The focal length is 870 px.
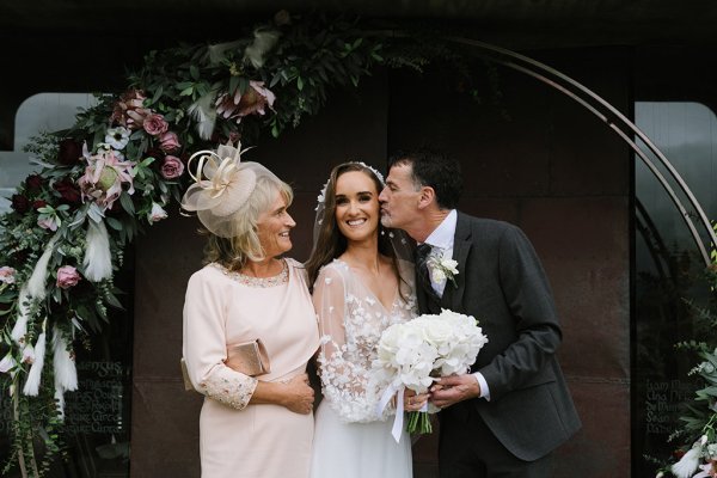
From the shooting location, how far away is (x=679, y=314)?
5.21 m

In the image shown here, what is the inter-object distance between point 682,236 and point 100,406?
11.8ft

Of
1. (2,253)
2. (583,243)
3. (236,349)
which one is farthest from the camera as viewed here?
(583,243)

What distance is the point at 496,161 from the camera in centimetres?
531

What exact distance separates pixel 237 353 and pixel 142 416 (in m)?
1.73

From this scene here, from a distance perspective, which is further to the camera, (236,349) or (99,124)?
(99,124)

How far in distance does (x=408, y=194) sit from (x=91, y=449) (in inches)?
104

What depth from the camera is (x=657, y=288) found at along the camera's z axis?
524 centimetres

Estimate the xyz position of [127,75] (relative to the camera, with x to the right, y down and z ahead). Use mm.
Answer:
(-1313, -926, 4938)

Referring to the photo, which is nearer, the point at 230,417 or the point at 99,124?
the point at 230,417

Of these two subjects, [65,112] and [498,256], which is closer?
[498,256]

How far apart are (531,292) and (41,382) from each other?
2.45 metres

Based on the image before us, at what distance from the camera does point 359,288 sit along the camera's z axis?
147 inches

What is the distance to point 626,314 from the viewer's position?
5.13 meters

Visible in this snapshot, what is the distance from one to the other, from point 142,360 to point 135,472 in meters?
0.64

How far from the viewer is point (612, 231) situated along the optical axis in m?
5.16

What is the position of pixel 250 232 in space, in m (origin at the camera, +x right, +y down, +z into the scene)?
(-0.45, -0.03, 3.63)

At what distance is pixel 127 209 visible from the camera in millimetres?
4344

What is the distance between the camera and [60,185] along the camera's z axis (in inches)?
171

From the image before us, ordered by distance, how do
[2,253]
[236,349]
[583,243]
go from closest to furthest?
[236,349] → [2,253] → [583,243]

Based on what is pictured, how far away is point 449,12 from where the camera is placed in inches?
181

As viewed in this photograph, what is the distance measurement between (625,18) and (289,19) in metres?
1.82

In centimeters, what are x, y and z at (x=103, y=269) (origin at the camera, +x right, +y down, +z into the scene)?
(-125, 15, 426)
